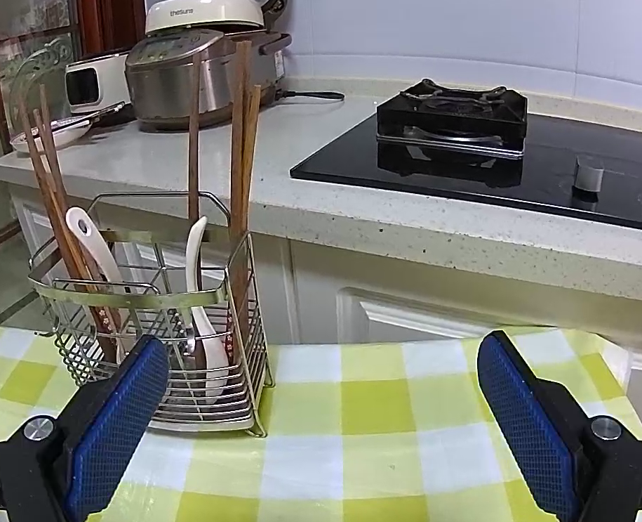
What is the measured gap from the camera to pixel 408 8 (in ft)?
2.62

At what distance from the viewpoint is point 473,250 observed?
0.37 meters

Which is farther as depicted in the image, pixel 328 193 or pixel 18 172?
pixel 18 172

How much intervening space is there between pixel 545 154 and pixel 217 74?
22.22 inches

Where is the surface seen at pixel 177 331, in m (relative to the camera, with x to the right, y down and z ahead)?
(-0.087, 0.044, 0.251)

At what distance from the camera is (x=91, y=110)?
0.85 m

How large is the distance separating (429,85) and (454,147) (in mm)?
180

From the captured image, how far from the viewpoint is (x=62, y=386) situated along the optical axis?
13.80 inches

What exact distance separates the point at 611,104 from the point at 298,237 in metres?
0.74

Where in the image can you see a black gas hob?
[567, 161]

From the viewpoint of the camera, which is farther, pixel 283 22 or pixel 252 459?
pixel 283 22

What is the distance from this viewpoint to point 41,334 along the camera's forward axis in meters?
0.41

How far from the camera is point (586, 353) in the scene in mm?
354

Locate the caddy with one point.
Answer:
[160, 324]

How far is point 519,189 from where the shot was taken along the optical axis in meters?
0.43

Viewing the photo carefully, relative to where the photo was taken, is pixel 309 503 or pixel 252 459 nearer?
pixel 309 503

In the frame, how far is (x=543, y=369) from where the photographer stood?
1.141 feet

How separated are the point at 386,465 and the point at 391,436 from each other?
27mm

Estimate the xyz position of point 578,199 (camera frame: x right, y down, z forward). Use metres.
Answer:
(0.276, -0.061, 0.403)
